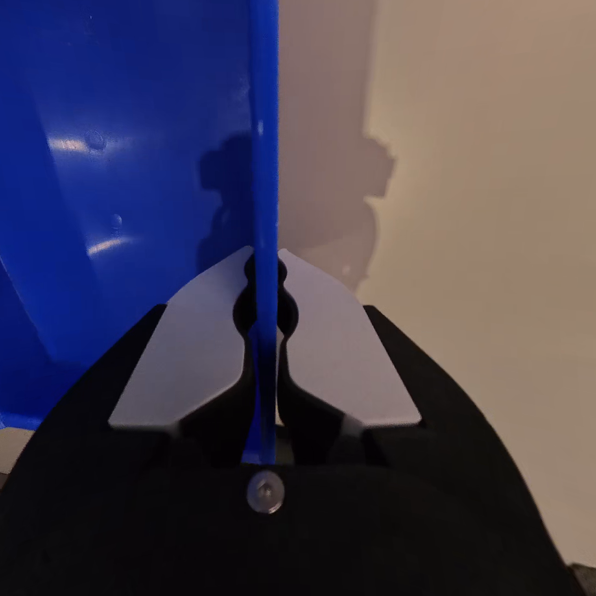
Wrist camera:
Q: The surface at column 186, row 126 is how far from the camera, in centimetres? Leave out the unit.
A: 13.5
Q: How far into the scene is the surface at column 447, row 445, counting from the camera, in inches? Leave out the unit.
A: 2.6
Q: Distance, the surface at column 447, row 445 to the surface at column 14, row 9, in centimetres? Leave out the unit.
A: 21.7
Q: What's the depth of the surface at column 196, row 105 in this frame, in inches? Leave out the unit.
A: 5.1
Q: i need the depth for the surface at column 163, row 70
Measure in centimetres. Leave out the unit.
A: 12.3
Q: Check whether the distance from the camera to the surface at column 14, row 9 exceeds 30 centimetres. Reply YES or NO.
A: NO
